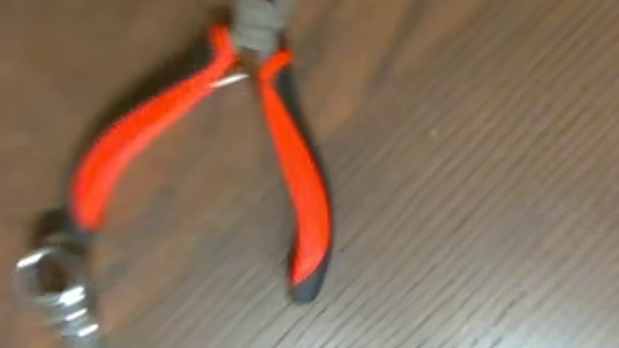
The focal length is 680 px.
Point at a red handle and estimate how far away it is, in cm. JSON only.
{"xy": [151, 117], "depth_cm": 20.8}
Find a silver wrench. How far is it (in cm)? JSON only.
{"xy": [48, 269], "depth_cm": 22.2}
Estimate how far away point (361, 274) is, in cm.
23.2
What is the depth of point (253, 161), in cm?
22.2
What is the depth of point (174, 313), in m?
0.229
